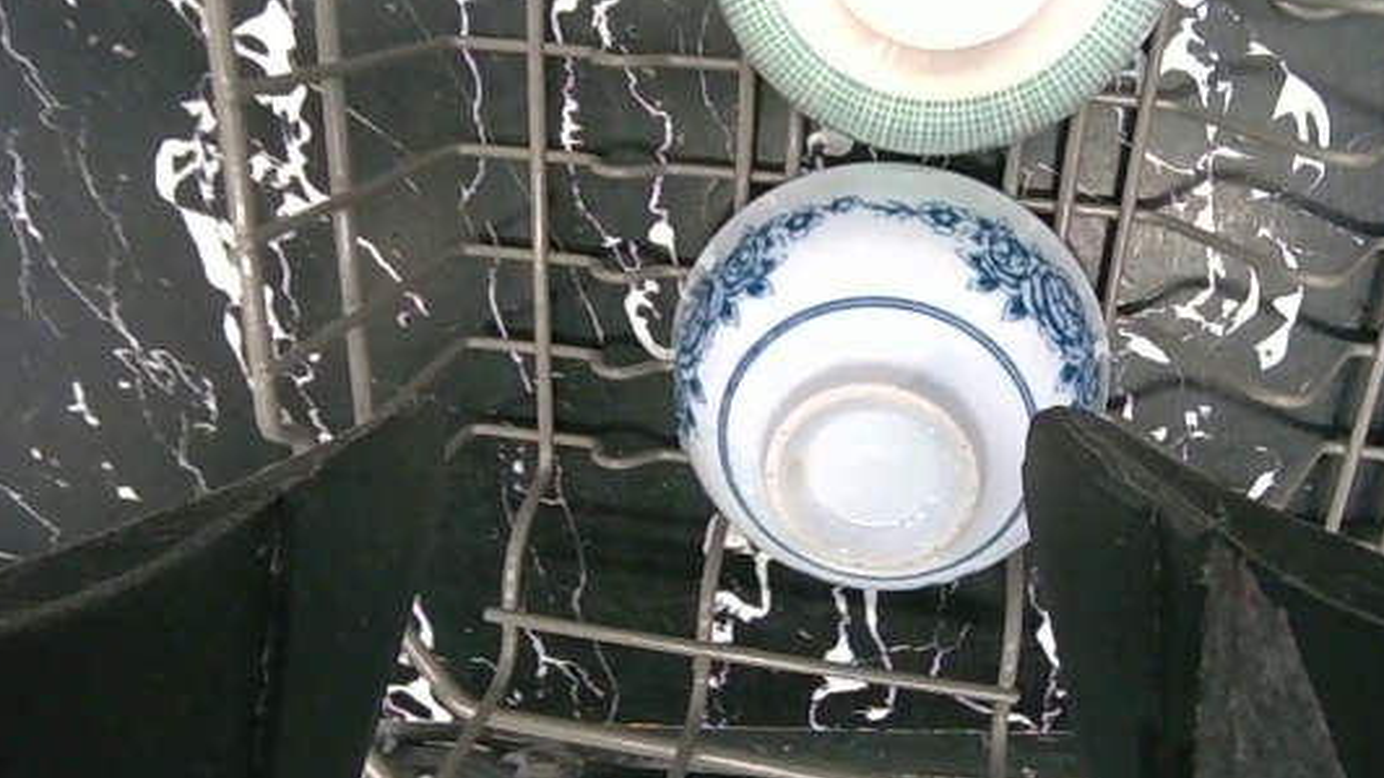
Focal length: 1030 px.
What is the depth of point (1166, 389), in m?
0.28
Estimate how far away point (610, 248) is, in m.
0.29
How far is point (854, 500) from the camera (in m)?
0.23
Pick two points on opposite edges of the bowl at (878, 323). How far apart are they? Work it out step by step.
Actual size ≈ 10.4 cm
Opposite edges: (770, 555), (985, 187)
Apparent size = √((985 − 770)² + (555 − 187)²) = 426 px
